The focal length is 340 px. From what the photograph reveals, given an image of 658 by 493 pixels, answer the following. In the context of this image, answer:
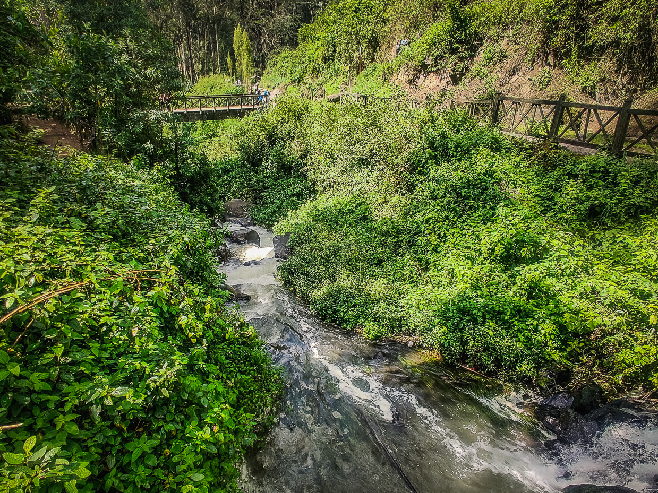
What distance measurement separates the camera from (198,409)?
9.23 feet

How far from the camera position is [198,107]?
26.9 m

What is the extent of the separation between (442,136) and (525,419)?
27.6 ft

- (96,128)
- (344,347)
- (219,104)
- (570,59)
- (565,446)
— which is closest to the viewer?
(565,446)

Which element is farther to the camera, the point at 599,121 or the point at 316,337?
the point at 599,121

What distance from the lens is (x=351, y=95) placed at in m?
20.6

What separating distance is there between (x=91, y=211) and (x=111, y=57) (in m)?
7.58

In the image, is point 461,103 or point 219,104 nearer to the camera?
point 461,103

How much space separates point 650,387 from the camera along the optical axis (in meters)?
5.68

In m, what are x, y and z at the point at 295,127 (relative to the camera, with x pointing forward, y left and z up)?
(18.21, 1.95, 6.33)

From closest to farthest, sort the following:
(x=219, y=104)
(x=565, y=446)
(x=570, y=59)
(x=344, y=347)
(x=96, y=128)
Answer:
1. (x=565, y=446)
2. (x=344, y=347)
3. (x=96, y=128)
4. (x=570, y=59)
5. (x=219, y=104)

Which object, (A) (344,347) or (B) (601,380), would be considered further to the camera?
(A) (344,347)

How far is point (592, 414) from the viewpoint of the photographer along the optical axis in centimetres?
572

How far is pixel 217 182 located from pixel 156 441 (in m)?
11.2

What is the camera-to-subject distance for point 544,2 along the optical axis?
16.0m

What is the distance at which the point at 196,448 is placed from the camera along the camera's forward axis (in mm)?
2567

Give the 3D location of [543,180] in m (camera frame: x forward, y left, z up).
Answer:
(9.69, -5.65, 1.74)

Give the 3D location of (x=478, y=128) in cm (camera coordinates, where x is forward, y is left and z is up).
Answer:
(1125, -462, 368)

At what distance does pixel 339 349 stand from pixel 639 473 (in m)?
4.87

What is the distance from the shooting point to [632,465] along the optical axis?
5.06 metres

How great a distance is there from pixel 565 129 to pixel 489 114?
2753 mm

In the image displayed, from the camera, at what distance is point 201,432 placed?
2517mm

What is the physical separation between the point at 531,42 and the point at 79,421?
21192 mm
